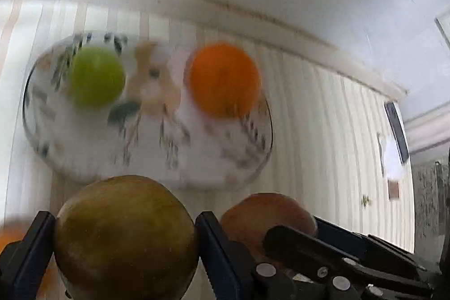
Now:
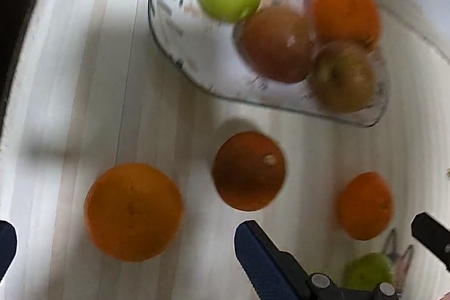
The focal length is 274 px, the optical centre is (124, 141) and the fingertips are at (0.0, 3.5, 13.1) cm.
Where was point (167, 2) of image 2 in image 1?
[43, 88]
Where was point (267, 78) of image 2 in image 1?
[126, 156]
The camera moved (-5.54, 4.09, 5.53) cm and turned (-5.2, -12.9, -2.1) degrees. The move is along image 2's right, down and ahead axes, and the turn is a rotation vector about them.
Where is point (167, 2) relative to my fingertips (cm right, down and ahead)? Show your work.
Same point in image 1: (43, 88)
Lens distortion: too large to triangulate
Depth ≈ 21.3 cm
Right of the camera ≈ 3.7 cm
Down from the camera ≈ -11.9 cm
Offset = (right, down, depth) - fingertips = (3.7, -11.9, 21.3) - (0.0, 3.5, 13.1) = (3.7, -15.4, 8.2) cm
If I closed now, would that point be between the fingertips? no
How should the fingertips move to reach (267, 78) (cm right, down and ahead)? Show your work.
Same point in image 1: (126, 156)
Lens distortion: too large to triangulate
Depth ≈ 19.1 cm
Right of the camera ≈ 11.3 cm
Down from the camera ≈ -5.0 cm
Offset = (right, down, depth) - fingertips = (11.3, -5.0, 19.1) - (0.0, 3.5, 13.1) = (11.3, -8.5, 6.0) cm
If I closed now, would that point be between the fingertips? no
